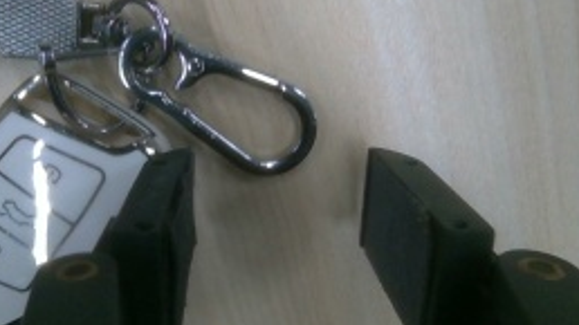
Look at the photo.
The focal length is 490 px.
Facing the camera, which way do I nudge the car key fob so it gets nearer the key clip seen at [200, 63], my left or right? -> left
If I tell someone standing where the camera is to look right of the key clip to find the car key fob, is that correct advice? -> no
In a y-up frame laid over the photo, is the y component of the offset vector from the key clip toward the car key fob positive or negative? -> negative
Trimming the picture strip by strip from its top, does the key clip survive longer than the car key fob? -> no
